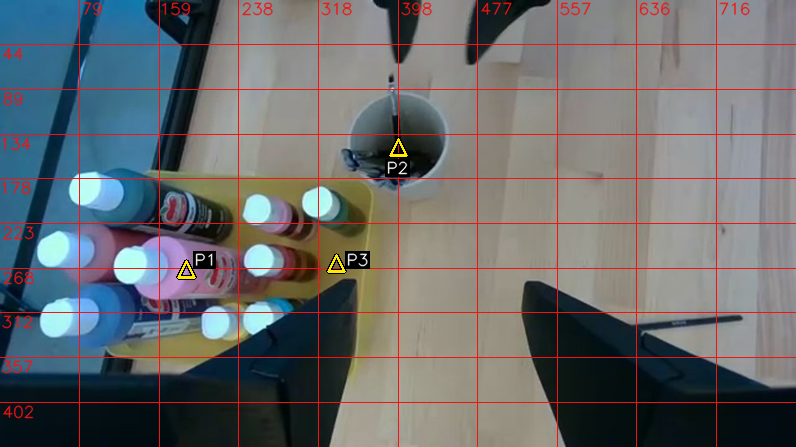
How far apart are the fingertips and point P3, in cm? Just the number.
33.3

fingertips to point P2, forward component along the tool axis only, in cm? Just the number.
28.0

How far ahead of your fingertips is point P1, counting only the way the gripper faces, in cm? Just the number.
18.3

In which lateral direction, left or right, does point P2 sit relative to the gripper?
left

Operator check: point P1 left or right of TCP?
left

